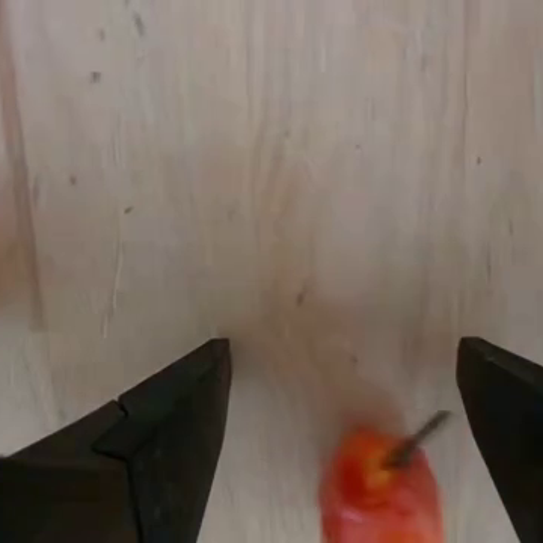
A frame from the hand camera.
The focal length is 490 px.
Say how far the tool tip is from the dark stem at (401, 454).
Distance is 2.5 cm.
